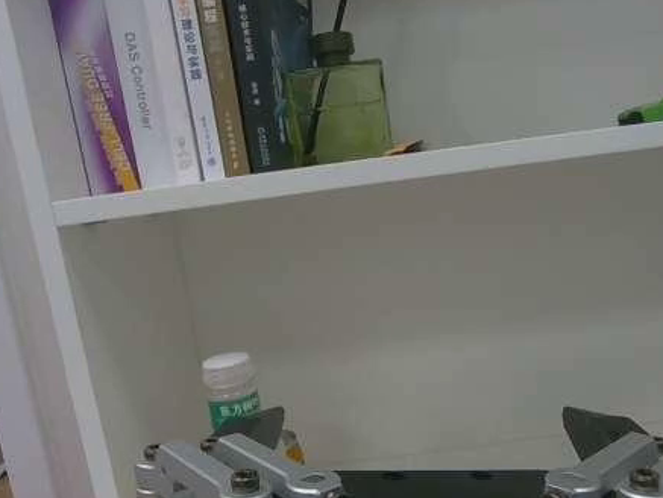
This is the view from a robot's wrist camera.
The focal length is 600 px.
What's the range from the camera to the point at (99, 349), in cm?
48.7 cm.
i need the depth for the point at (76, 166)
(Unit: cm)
50.0 cm.
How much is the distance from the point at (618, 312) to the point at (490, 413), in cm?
19.1 cm.
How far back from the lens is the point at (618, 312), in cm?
66.0 cm.
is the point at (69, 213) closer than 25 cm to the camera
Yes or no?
No.
